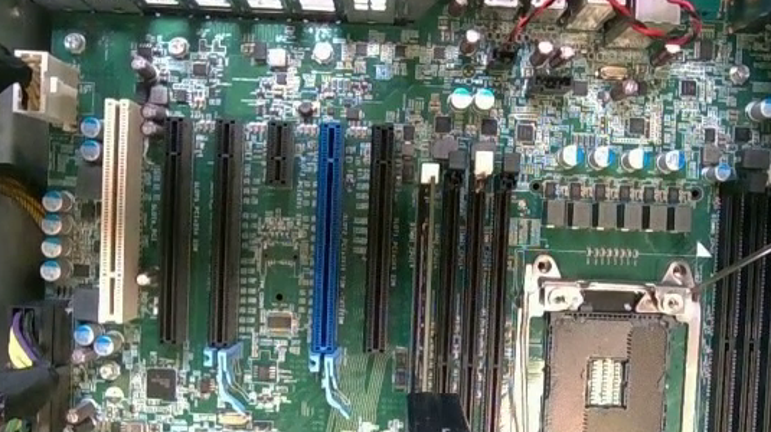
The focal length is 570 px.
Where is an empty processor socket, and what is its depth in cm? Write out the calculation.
Position in the image: (605, 380)
Edges: (550, 377), (663, 386)
Apparent size = sqrt((663 - 550)^2 + (386 - 377)^2) = 113 px
Physical size: about 4.7 cm
Depth = focal length * physical size / apparent size = 570 * 4.7 / 113 = 23.7 cm
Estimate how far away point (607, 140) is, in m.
0.23
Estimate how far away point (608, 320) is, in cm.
23.2
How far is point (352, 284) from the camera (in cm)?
23.3
